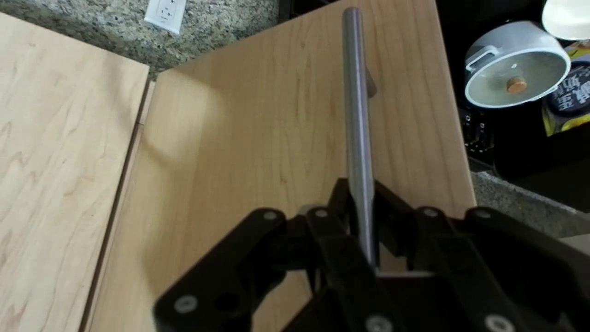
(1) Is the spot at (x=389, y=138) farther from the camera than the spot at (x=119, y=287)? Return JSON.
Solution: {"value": false}
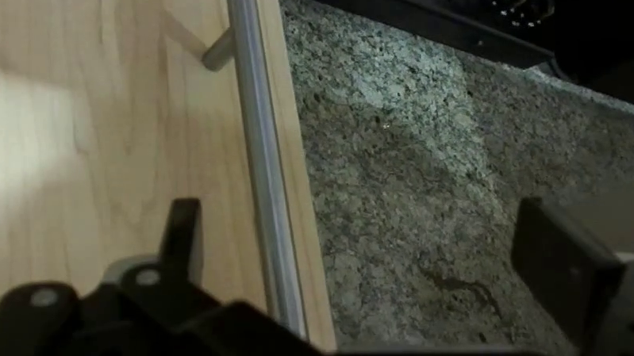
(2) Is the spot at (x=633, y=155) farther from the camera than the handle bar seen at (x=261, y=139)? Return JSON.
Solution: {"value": true}
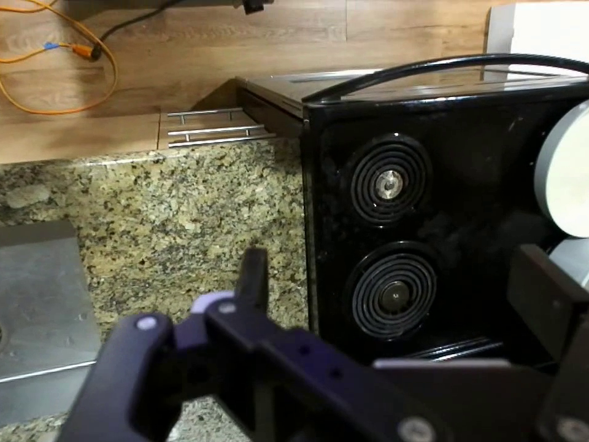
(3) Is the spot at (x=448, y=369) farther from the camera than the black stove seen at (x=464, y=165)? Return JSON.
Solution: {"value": false}
